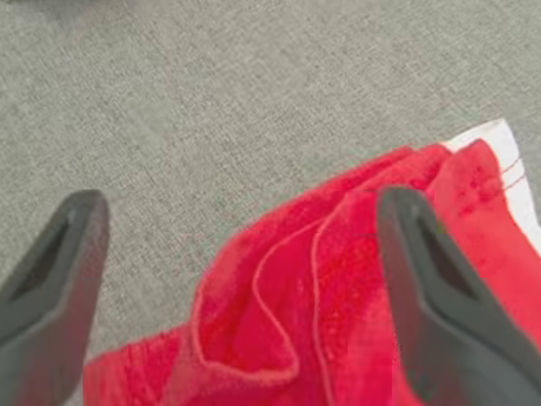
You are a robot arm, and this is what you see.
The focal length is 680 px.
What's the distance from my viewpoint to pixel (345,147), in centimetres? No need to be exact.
24
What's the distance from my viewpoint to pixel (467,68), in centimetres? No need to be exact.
26
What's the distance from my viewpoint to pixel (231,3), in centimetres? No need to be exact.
26
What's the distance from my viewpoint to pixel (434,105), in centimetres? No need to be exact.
25
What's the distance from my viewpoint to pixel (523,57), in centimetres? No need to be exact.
27
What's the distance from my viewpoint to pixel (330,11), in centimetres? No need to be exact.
27
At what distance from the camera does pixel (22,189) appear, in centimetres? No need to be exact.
22
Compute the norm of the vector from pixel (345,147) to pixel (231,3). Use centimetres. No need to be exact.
8
